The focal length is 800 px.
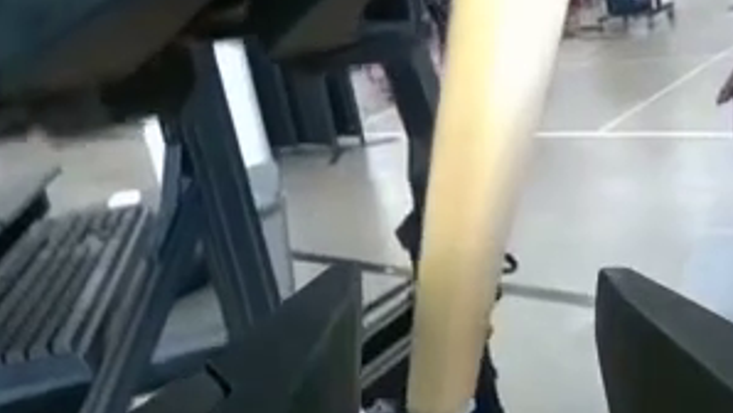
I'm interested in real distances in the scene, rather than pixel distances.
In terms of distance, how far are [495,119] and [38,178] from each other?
120.3cm

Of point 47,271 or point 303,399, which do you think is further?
point 47,271

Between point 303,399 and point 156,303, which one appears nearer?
point 303,399

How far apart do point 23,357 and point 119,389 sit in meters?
0.232

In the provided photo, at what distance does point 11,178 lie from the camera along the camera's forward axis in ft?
3.905

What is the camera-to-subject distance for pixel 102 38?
0.085 metres

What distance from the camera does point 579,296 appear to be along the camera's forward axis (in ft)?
8.237

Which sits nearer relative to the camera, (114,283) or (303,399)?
(303,399)

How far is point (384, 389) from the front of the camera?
676mm

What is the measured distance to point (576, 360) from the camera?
2194 mm

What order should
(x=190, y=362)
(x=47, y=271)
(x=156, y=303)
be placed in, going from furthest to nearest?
(x=47, y=271) → (x=190, y=362) → (x=156, y=303)

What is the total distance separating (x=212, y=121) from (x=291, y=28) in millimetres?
414

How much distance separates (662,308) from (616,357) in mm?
11

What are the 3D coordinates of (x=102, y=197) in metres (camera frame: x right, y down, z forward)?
(-0.371, -0.014, 1.142)

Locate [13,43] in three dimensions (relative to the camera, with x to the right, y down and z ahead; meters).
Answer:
(-0.036, -0.017, 0.083)

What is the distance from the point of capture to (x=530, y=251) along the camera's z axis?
9.413 ft

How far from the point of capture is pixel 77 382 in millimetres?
686

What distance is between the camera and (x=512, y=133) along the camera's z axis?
0.286 feet

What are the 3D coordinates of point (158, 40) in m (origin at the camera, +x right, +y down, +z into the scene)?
(-0.024, -0.019, 0.092)

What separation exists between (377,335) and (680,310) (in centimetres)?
66.4

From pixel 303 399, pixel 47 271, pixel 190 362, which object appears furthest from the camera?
pixel 47 271

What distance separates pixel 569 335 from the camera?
2.325 meters

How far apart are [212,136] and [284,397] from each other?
1.543 feet
